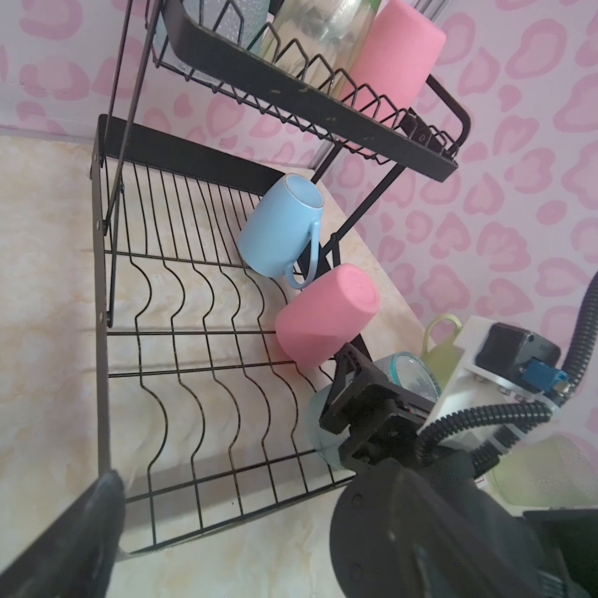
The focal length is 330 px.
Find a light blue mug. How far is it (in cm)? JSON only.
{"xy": [283, 227], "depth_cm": 39.2}
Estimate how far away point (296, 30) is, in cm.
25.9
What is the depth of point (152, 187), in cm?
43.5
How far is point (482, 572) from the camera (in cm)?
6.0
